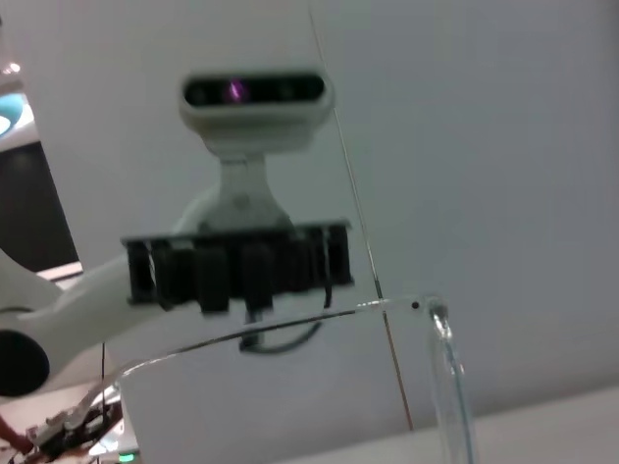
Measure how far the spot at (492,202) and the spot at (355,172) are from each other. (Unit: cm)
approx. 17.8cm
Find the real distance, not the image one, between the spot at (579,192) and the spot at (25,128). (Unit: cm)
approx. 522.1cm
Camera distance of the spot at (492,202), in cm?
approx. 75.4cm
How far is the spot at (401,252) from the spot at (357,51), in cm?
approx. 26.0cm
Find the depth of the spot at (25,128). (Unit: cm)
approx. 510.7cm
